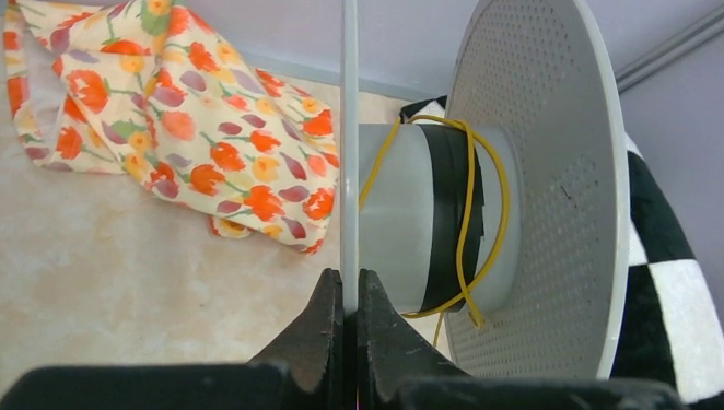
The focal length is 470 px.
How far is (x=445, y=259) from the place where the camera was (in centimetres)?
16.8

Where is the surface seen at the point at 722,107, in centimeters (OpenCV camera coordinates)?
(54.9, -14.8, 72.7)

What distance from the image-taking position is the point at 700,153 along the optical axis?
74.8 centimetres

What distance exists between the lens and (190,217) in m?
0.50

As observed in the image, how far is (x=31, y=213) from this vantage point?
0.42 m

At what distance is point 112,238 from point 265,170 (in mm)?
163

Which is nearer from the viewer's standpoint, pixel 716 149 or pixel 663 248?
pixel 663 248

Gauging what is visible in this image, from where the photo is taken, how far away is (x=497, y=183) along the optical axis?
0.17 meters

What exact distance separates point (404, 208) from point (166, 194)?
364 mm

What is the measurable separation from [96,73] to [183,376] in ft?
1.71

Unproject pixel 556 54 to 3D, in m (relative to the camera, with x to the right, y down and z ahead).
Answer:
(0.056, -0.043, 0.138)

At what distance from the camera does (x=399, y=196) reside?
0.17m

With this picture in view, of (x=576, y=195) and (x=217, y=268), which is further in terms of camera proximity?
(x=217, y=268)

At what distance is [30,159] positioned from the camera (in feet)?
1.45

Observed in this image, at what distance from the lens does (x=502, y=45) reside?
0.17 meters

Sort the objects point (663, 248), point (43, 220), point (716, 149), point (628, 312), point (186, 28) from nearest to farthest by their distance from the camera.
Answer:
point (43, 220), point (186, 28), point (628, 312), point (663, 248), point (716, 149)

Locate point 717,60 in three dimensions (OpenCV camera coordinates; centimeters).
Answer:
(54.6, -22.1, 73.5)

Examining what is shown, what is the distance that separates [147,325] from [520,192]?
0.40 metres

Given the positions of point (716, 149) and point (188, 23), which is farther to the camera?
point (716, 149)

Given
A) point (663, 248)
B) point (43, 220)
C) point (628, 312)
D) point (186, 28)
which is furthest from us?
point (663, 248)

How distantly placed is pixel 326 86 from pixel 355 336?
613 millimetres

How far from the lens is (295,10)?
58.9cm

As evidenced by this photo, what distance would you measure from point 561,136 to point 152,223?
43.7cm
